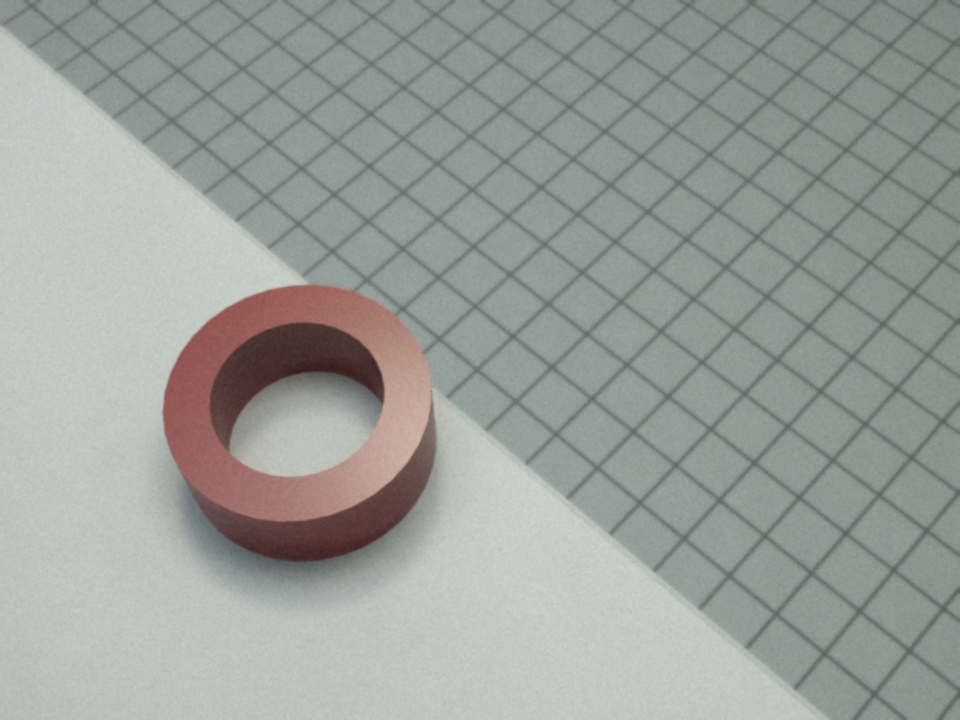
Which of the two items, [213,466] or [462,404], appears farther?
[462,404]

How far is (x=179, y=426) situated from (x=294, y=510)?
28 millimetres

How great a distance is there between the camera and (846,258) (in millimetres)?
1255

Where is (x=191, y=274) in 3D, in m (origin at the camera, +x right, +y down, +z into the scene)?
(-0.061, -0.018, 0.275)

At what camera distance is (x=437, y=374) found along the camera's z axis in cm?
120.1

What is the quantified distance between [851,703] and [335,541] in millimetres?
901

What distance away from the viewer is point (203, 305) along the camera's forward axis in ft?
0.89

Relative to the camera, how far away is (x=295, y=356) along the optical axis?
0.26 meters

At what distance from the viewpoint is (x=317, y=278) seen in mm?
1258

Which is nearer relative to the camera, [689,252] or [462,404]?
[462,404]

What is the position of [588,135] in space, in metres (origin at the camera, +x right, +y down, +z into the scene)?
(0.112, -0.231, 1.338)

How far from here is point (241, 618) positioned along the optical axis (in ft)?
0.78

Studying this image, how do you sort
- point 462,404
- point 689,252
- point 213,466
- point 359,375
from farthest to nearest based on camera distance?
point 689,252 → point 462,404 → point 359,375 → point 213,466

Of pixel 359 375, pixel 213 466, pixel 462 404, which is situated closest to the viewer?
pixel 213 466

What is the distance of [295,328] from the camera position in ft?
0.81

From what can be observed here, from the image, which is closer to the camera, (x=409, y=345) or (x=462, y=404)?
(x=409, y=345)

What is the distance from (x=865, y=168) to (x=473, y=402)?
0.47 metres

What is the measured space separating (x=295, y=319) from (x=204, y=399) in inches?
0.90

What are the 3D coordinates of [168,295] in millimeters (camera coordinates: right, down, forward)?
(-65, -13, 272)

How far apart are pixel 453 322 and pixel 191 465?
1.00 m

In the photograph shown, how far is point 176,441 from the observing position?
0.766ft

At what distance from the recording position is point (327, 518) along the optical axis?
22.7 cm
